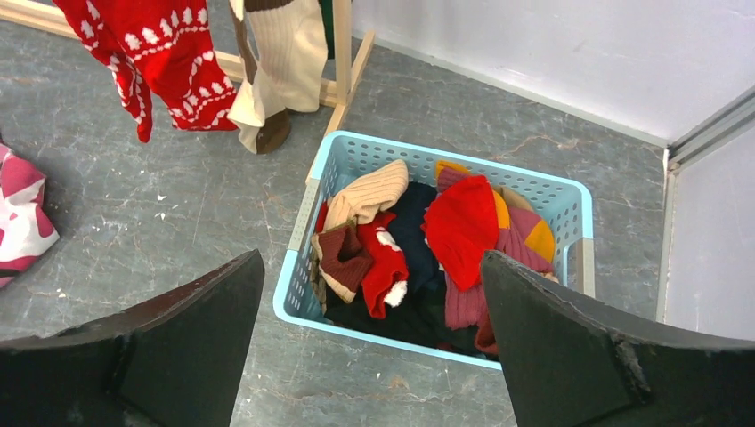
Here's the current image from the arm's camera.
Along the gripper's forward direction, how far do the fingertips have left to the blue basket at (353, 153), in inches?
10.1 inches.
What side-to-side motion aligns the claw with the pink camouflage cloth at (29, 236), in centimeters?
Left by 36.1 centimeters.
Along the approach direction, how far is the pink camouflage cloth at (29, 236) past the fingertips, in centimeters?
15.4 centimeters.
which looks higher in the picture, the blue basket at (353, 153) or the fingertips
The blue basket at (353, 153).
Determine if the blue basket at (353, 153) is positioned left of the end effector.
Yep.
